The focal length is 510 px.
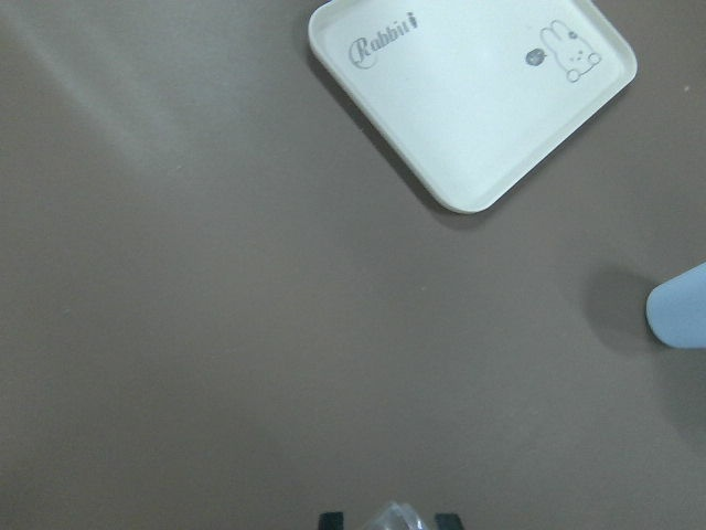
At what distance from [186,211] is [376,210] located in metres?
0.14

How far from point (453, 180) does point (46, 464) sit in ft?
1.15

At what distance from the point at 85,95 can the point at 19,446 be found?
23.6 cm

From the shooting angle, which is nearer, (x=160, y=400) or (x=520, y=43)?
(x=160, y=400)

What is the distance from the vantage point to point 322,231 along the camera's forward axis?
387 millimetres

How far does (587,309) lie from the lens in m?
0.44

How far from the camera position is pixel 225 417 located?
32.9cm

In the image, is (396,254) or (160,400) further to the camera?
(396,254)

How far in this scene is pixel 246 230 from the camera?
36.9 cm

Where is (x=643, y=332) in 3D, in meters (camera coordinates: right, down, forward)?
(0.253, 0.057, 0.447)

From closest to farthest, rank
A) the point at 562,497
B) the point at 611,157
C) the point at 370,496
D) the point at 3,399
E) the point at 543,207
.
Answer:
the point at 3,399, the point at 370,496, the point at 562,497, the point at 543,207, the point at 611,157

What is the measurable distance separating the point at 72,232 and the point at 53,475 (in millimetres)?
149

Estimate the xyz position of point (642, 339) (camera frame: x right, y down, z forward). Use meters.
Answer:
(0.251, 0.062, 0.445)

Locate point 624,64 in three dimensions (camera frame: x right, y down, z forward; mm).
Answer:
(285, -214, 538)

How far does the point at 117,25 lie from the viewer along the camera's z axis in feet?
1.27

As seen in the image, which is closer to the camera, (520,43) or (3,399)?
(3,399)

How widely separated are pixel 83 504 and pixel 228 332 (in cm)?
12.7

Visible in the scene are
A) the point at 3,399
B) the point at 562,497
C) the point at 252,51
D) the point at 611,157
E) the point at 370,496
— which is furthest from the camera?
the point at 611,157

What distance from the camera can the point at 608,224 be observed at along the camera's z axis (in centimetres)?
47.2

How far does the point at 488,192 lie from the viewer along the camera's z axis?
17.27 inches

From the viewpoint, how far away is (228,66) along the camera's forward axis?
15.93 inches

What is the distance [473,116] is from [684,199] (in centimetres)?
23.9

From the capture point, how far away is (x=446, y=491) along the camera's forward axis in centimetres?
35.6
